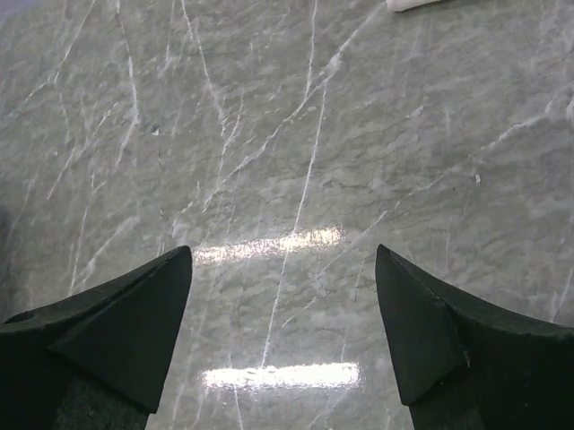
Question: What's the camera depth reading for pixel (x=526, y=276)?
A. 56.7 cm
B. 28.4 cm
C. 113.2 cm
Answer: B

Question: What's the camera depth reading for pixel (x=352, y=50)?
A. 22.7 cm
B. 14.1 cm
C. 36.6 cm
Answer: C

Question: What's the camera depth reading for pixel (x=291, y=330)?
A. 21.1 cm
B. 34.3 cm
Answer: B

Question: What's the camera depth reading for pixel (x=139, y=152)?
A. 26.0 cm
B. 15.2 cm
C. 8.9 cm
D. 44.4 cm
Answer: D

